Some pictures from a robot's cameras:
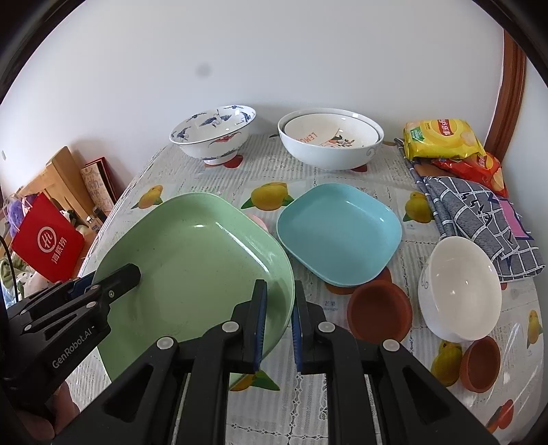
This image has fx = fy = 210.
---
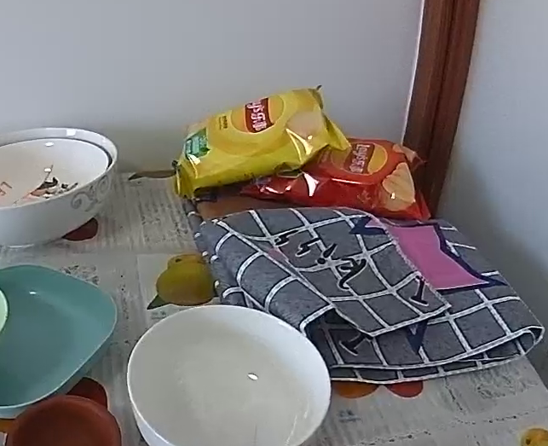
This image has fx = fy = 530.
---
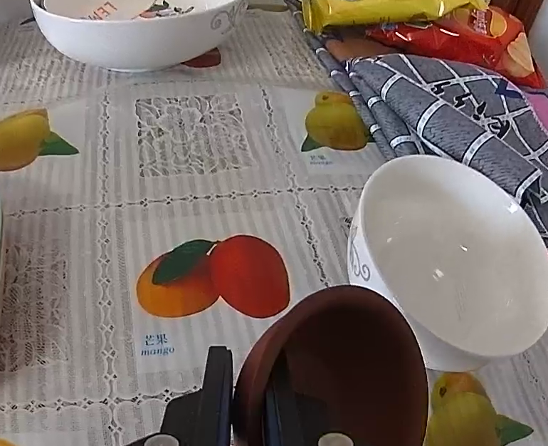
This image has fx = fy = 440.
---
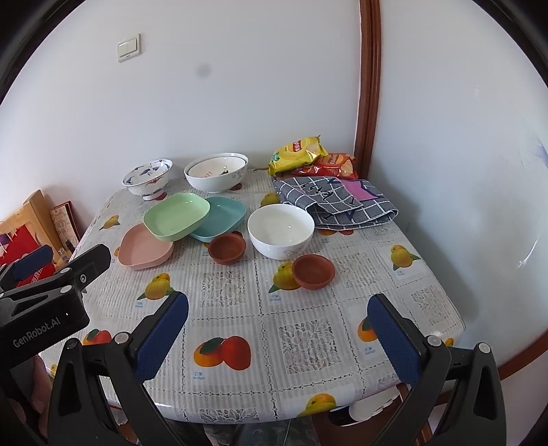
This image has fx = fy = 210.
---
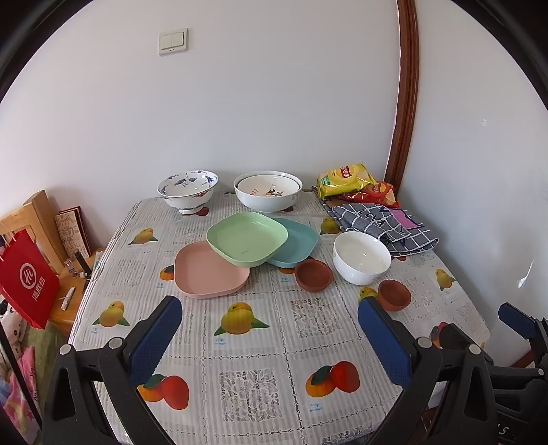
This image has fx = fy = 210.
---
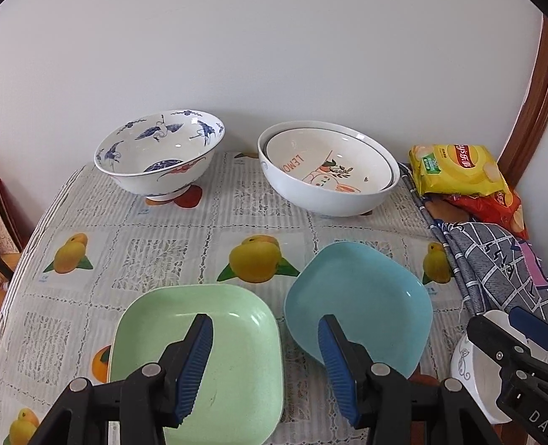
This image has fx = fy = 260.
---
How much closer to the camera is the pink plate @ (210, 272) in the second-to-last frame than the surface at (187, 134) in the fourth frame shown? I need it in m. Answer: 0.217
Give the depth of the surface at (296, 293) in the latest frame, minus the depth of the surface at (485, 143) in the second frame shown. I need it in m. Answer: -0.431
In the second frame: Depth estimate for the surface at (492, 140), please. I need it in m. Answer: 0.656
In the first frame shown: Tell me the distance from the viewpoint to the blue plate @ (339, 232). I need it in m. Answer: 0.270
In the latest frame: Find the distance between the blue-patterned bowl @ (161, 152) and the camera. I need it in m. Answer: 0.377
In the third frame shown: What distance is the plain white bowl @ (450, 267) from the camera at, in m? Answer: 0.256
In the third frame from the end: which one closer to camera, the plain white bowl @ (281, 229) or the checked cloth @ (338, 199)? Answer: plain white bowl
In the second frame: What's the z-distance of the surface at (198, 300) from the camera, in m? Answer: 0.445
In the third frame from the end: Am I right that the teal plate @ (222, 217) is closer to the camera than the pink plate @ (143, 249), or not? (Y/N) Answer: N
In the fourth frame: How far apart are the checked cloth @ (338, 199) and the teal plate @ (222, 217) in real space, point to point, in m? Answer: 0.287
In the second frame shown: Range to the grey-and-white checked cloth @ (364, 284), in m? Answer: 0.450
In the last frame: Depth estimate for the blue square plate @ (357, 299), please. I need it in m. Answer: 0.252
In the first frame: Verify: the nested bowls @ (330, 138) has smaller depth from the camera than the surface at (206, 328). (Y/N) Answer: N
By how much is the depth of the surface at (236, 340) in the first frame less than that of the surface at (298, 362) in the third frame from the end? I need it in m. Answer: 0.182
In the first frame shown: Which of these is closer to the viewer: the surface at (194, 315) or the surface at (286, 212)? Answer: surface at (194, 315)
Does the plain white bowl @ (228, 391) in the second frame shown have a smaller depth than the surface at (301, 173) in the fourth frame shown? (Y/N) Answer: Y
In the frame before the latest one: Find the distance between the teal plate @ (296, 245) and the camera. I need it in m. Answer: 0.472
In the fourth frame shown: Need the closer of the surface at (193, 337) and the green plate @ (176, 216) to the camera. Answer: surface at (193, 337)
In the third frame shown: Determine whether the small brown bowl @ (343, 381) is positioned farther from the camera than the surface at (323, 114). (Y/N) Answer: N
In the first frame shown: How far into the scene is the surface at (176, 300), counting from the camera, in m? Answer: 0.134
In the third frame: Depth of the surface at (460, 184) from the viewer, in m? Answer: 0.247
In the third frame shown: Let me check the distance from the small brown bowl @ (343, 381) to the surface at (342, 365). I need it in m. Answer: 0.005
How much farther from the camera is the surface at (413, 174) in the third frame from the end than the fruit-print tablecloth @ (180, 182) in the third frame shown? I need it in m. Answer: 0.244
